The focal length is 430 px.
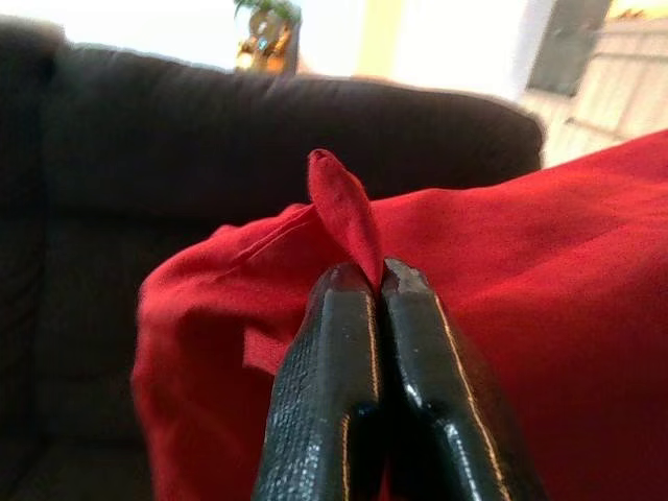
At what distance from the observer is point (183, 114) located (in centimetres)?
49.5

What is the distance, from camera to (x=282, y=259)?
108 mm

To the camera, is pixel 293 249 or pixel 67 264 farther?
pixel 67 264

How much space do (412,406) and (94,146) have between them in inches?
21.49

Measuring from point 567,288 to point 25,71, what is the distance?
60.4cm

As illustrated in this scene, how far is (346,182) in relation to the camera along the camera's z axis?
0.101 metres

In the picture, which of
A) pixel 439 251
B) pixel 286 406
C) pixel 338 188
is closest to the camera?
pixel 286 406

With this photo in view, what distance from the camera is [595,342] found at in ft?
0.305

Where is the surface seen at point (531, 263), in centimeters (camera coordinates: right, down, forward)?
(5.5, 0.4, 11.9)

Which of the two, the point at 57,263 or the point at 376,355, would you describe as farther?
the point at 57,263

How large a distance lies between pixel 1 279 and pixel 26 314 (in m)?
0.052

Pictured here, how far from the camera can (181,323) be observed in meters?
0.113

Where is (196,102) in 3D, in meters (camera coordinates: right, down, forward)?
(-0.164, -0.170, 0.497)

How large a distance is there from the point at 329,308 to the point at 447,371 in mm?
21

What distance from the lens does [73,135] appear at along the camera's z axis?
1.618 ft

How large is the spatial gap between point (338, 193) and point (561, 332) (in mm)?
58

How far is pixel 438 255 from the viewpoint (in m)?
0.126

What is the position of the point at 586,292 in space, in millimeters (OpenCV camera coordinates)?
(59, 11, 100)

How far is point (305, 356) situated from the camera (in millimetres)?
62

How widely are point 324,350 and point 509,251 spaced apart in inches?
3.26

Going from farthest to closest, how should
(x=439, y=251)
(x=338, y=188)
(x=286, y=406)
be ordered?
(x=439, y=251)
(x=338, y=188)
(x=286, y=406)

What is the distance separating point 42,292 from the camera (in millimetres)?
532

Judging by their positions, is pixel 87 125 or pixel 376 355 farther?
pixel 87 125
